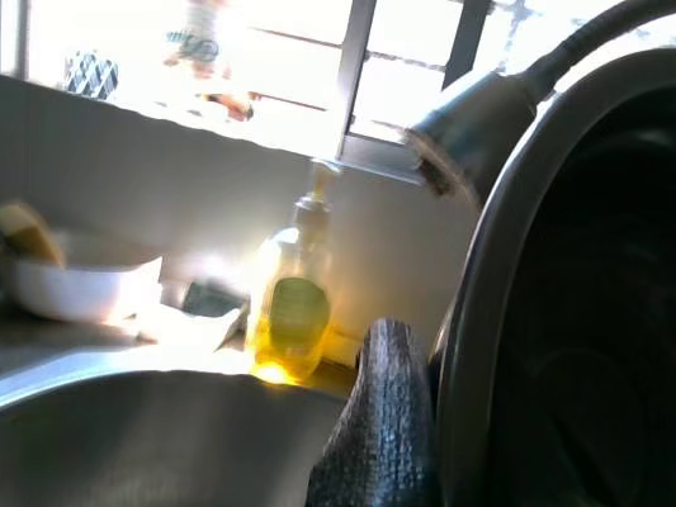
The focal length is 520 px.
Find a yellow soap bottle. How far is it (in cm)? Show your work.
Pixel: (289, 316)
Edges: (281, 381), (305, 195)
Size in the image = √((305 − 281)² + (381 − 195)²) = 188 px
Real size ≈ 16.3 cm
Distance = focal length × real size / size in the image = 520 × 16.3 / 188 = 45.1 cm
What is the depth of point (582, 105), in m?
0.084
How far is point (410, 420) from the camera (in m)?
0.065
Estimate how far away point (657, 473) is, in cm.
15.1
